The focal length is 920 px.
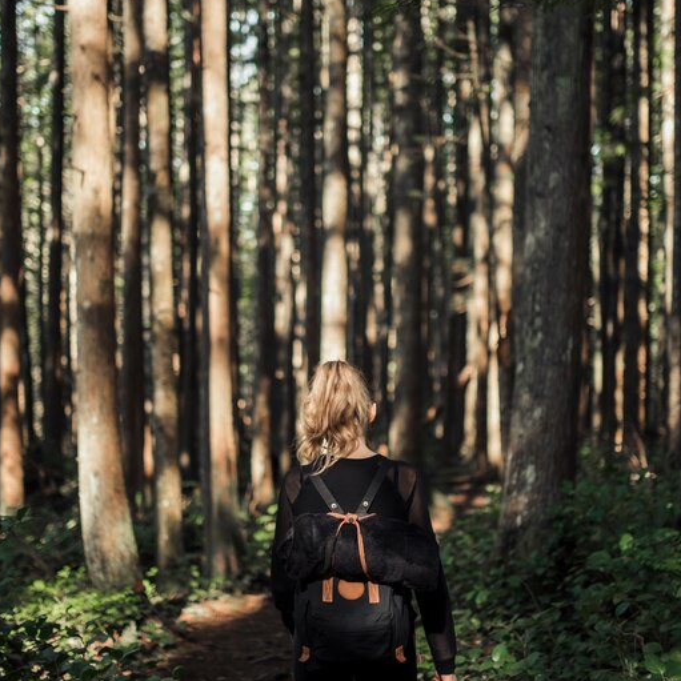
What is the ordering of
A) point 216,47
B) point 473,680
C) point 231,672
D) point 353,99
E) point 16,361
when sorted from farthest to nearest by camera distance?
point 353,99 → point 16,361 → point 216,47 → point 231,672 → point 473,680

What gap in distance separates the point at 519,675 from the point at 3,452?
11.6 meters

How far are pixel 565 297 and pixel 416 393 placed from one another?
506 cm

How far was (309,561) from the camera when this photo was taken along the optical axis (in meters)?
3.29

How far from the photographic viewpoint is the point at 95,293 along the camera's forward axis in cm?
921

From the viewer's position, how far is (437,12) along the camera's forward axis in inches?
930

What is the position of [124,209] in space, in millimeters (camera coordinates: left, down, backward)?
(3137, -1899, -13403)

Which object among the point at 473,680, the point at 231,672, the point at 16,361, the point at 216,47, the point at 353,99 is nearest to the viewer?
the point at 473,680

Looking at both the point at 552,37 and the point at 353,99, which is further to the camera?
the point at 353,99

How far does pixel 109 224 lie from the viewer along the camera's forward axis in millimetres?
9389

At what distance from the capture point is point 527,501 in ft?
29.2

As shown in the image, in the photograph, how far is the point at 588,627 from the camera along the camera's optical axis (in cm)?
651

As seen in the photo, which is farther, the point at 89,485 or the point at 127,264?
the point at 127,264

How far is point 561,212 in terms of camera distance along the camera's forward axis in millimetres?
8795

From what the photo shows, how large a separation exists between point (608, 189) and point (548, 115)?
15052mm

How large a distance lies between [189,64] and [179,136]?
73.9 ft

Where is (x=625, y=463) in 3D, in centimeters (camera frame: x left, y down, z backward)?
(-426, 183, -1370)

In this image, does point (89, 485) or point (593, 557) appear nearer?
point (593, 557)

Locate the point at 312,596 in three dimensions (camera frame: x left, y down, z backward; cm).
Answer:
(10, 93, -334)

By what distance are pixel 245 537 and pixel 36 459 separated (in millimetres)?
11843

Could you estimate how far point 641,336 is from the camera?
1892cm

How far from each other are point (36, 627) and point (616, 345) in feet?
61.0

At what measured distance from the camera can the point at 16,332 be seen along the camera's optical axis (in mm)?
15827
